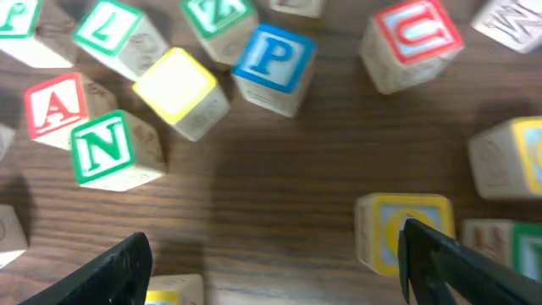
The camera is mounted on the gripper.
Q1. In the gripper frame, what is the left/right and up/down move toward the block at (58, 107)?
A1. 4.1 inches left, 1.4 inches up

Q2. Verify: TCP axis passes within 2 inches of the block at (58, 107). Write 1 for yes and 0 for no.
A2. 0

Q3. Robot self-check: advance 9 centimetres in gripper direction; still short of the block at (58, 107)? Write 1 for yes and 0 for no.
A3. 0

